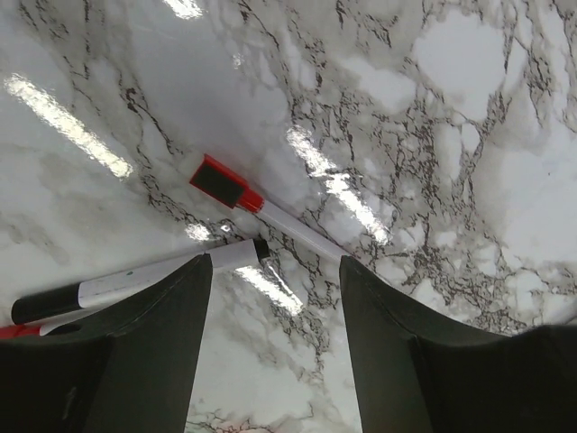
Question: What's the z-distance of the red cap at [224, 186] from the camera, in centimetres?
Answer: That's 15.6 centimetres.

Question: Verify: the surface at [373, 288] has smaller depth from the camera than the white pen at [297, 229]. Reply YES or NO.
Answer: YES

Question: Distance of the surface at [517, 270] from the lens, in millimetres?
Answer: Depth: 241 millimetres.

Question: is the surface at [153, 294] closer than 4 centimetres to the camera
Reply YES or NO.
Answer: NO

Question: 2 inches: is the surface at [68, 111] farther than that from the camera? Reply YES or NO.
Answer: YES

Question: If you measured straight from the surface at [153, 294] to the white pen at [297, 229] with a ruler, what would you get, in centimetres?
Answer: The distance is about 9.0 centimetres.

